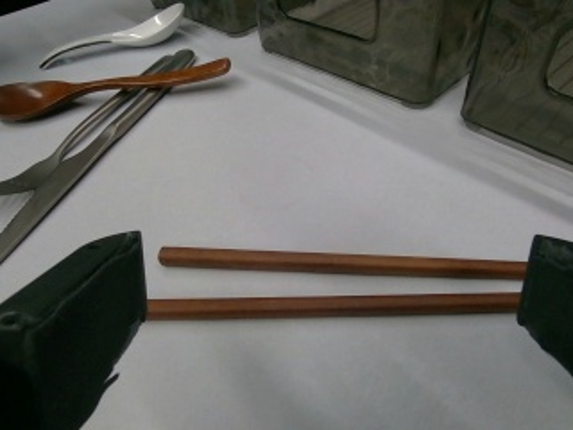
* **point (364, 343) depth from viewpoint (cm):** 13.6
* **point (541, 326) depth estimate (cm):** 7.4
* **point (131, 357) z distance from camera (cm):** 14.5
